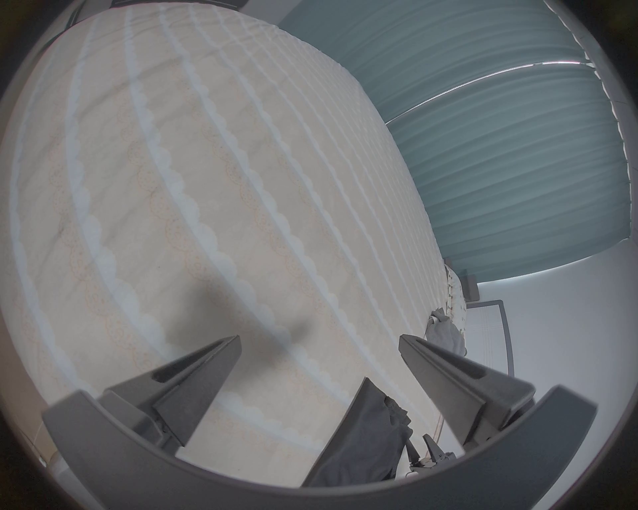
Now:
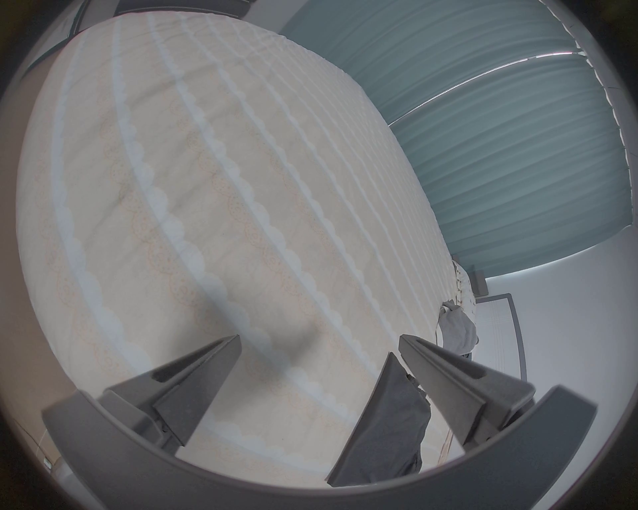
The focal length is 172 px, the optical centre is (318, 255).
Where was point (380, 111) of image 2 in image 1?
[378, 108]
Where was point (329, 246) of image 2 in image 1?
[295, 269]
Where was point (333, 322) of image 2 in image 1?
[296, 357]
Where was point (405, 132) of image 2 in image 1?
[403, 131]
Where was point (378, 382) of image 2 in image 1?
[350, 410]
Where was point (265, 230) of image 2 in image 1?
[210, 258]
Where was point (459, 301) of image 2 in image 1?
[450, 307]
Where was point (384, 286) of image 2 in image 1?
[363, 307]
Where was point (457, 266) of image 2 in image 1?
[449, 271]
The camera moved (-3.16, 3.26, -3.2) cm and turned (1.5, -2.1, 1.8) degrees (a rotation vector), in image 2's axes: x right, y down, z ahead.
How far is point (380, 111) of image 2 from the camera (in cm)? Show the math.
Same point in image 1: (378, 108)
Lens distortion: too large to triangulate
Depth: about 112.2 cm
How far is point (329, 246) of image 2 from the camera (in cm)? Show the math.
Same point in image 1: (295, 269)
Lens distortion: small
Without the rotation = (295, 269) rotated by (-1.5, 2.1, -1.8) degrees = (302, 274)
Parallax in y = 274 - 246 = 28 px
Pixels from centre = 274 - 255 = 19 px
Depth = (focal length * move down - pixels from centre * move ahead) / parallax = (172 * 3.26 - 19 * (-3.2)) / 28 = (560.72 - (-60.8)) / 28 = 621.52 / 28 = 22.2 cm
